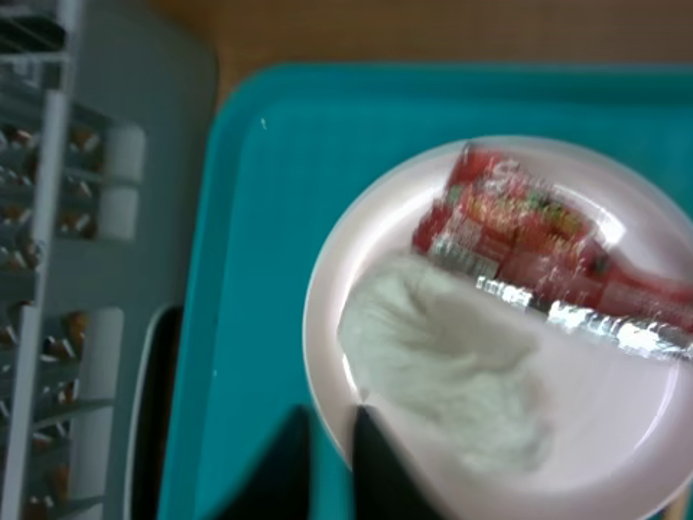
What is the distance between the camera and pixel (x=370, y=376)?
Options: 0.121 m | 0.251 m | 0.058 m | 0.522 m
0.251 m
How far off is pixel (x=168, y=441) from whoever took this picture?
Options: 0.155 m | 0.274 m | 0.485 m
0.274 m
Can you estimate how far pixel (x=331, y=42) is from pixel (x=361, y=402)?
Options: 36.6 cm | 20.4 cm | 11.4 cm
20.4 cm
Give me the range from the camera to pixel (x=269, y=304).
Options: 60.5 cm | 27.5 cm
27.5 cm
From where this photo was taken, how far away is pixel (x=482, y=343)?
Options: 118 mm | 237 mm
237 mm
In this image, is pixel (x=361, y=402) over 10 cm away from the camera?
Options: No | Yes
Yes
